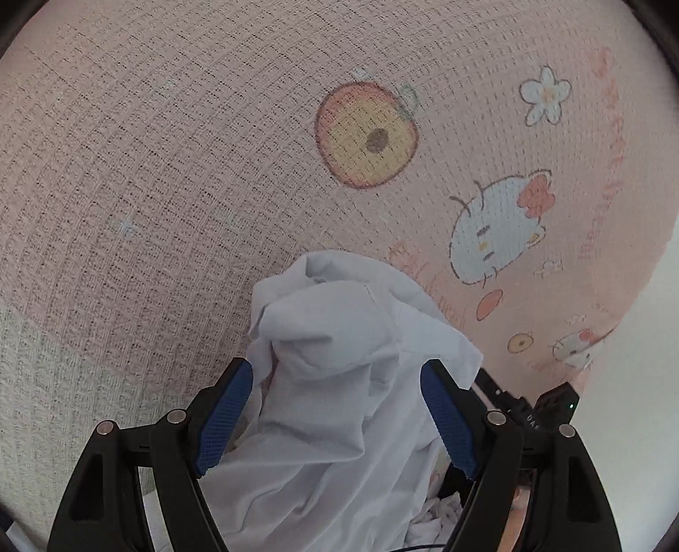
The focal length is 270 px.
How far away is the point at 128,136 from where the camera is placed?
0.248 feet

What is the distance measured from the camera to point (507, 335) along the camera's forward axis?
1.539 ft

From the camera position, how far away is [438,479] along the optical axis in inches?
14.47

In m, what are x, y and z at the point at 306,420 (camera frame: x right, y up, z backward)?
(-0.016, -0.072, -0.122)

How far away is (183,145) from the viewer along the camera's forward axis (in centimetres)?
9.4

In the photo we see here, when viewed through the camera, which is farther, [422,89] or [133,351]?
[422,89]

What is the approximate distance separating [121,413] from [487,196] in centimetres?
29.6

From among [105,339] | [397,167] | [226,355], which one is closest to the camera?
[105,339]

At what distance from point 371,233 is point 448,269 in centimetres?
13.0

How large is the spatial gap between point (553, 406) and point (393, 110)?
1.175 ft

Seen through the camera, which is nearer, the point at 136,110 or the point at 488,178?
the point at 136,110

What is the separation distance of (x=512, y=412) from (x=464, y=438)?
250 millimetres

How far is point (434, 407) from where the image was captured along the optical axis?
93 mm

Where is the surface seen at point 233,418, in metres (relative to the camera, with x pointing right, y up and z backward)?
(-0.040, -0.054, -0.087)

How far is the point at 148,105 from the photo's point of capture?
0.08 meters

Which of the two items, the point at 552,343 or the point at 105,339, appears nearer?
the point at 105,339

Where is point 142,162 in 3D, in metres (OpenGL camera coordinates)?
(-0.081, 0.048, -0.083)

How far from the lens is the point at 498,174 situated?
0.637 feet

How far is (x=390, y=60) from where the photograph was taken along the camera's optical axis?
0.12 m

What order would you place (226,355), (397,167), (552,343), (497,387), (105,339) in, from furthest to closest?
(552,343) > (497,387) > (397,167) > (226,355) > (105,339)

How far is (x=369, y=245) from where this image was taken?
17.9 centimetres

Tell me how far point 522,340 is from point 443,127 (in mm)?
530

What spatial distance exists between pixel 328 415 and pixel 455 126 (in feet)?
0.64
